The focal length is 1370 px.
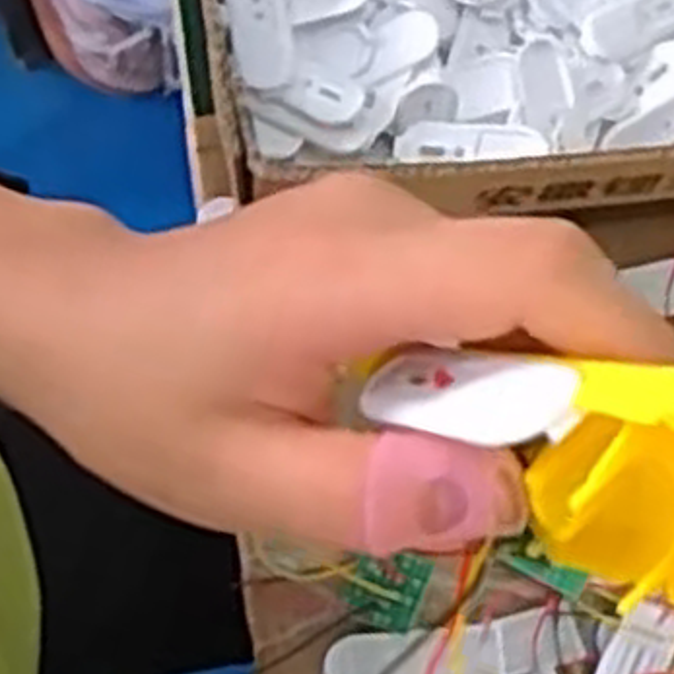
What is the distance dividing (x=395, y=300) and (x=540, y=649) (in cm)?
26.1

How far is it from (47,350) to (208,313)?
4.6 cm

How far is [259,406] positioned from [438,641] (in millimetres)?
231

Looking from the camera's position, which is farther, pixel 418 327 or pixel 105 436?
pixel 105 436

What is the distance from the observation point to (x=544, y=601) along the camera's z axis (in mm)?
464

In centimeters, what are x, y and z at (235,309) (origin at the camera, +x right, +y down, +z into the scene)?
(-1.8, -0.5, 23.9)

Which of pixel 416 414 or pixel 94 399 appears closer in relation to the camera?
pixel 416 414

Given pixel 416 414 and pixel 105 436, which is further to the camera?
pixel 105 436

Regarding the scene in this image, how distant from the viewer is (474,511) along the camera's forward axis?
22.5cm

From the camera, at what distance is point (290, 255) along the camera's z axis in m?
0.234

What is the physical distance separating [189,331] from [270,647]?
233 mm

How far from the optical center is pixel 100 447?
263mm

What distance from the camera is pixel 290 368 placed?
23.4 cm

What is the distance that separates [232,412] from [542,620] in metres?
0.249

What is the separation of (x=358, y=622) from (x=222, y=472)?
0.740ft

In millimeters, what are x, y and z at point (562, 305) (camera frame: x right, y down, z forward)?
(35, -5, 217)

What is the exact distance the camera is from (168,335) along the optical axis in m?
0.250

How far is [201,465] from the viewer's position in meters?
0.241

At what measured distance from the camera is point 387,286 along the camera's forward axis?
223 mm

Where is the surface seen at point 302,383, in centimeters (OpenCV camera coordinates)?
(-0.6, 0.8, 23.8)

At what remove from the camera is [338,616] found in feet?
1.487
